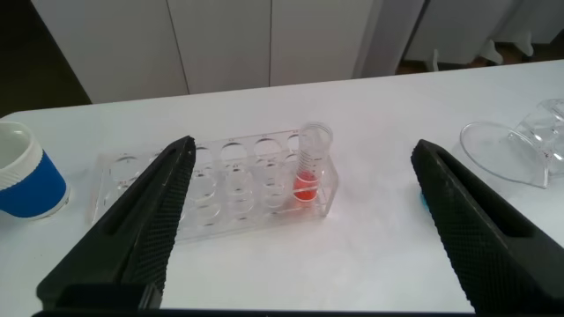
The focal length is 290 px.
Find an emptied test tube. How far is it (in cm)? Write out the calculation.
Position in the image: (315, 133)
Endpoints: (298, 160), (324, 163)
Apparent span = sqrt((324 - 298)^2 + (163 - 160)^2) = 26 px
True span: about 2.5 cm
Depth = focal length * true span / apparent span = 290 * 2.5 / 26 = 27.9 cm
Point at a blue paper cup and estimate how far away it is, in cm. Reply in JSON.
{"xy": [33, 189], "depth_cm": 28.9}
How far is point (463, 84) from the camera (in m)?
0.510
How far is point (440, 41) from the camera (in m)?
1.632
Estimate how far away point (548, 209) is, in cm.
36.0
